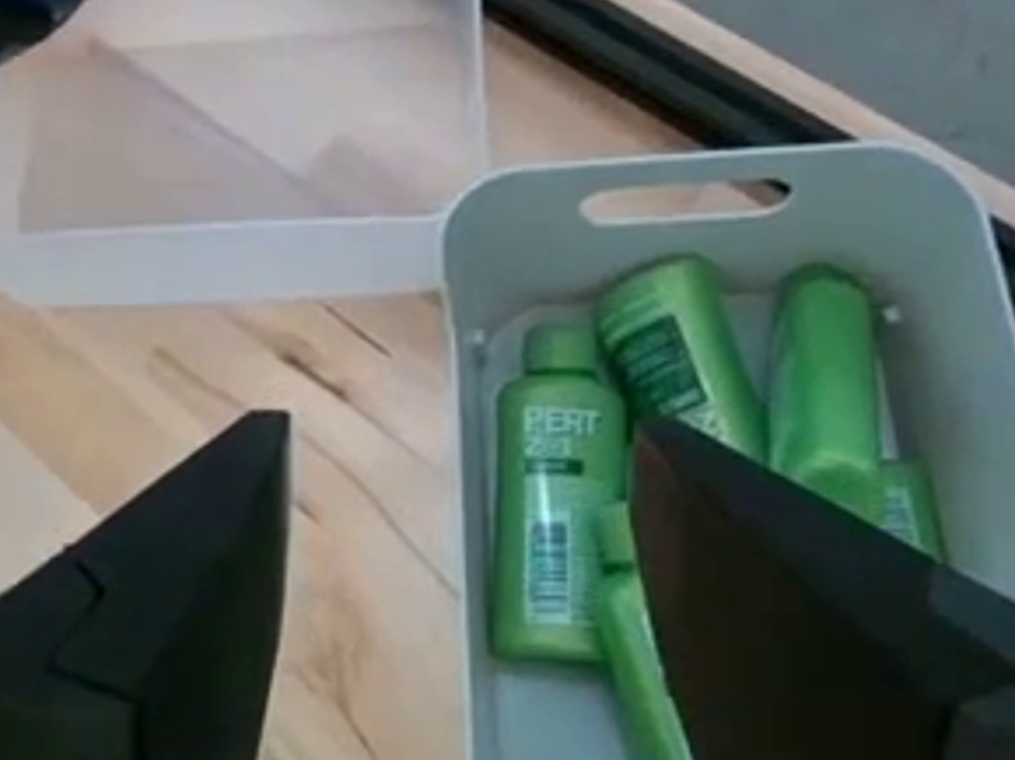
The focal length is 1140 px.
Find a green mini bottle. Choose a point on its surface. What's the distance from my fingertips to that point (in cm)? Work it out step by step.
Where the fingertips would meet: pixel (465, 462), depth ≈ 10.9 cm
Green mini bottle: pixel (558, 439), depth ≈ 33.0 cm
Ahead = object depth − fingertip depth = 33.0 − 10.9 = 22.1 cm
Right of the fingertips ≈ 4.8 cm
Down from the fingertips ≈ 3.1 cm
Total distance = √(ahead² + right² + down²) = √(22.1² + 4.8² + 3.1²) = 22.8 cm
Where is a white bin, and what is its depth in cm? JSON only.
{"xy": [880, 215], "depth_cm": 31.4}
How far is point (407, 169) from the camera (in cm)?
41.2
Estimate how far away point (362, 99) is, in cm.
42.8
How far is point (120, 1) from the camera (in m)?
0.44
